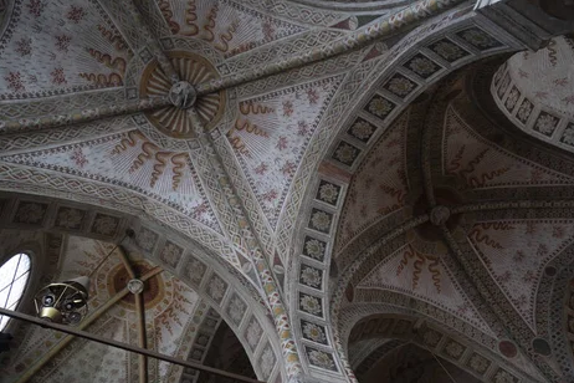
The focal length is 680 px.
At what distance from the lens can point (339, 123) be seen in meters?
9.11

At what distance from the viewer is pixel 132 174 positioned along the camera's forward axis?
31.3 ft

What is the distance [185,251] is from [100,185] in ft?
4.75

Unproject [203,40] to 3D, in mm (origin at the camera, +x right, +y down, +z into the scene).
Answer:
(-1190, -2143, 9800)

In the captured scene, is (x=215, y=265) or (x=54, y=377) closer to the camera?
(x=215, y=265)

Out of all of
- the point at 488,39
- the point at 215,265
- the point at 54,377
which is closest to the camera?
the point at 488,39

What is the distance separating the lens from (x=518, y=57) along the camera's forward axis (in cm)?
1012

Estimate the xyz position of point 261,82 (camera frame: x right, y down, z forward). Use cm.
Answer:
(-36, -152, 963)

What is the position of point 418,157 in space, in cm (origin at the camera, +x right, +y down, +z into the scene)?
(201, -52, 1046)

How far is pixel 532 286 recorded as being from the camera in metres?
10.8

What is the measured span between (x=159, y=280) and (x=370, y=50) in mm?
6366

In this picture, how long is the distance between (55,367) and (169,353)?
7.96ft

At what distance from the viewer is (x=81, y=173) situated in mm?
9154

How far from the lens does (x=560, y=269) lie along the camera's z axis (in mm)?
10739

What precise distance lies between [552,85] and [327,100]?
350 centimetres

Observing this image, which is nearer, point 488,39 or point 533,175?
point 488,39

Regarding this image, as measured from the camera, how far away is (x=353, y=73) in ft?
29.2

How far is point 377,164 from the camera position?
10016mm

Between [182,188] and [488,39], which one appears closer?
[488,39]

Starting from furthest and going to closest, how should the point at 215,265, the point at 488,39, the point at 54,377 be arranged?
1. the point at 54,377
2. the point at 215,265
3. the point at 488,39

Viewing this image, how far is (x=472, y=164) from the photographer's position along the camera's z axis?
1075 centimetres

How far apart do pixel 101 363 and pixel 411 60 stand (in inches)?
342

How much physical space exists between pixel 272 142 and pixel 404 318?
3.40 m
